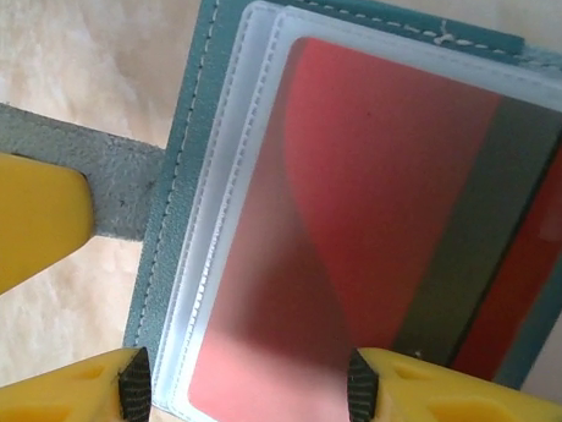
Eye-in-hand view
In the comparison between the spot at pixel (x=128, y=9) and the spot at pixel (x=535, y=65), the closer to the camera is the spot at pixel (x=535, y=65).
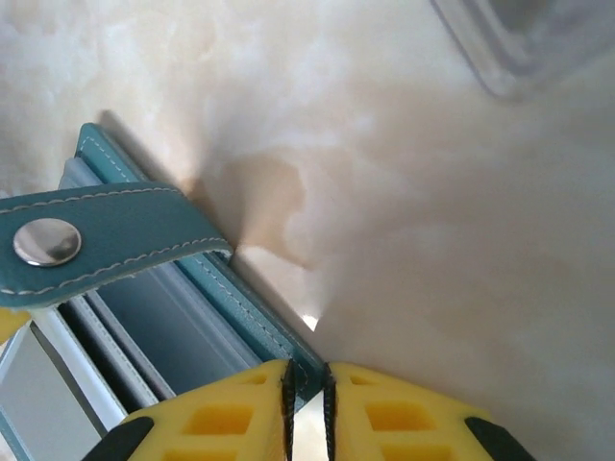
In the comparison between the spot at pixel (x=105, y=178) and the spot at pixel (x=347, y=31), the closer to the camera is the spot at pixel (x=347, y=31).
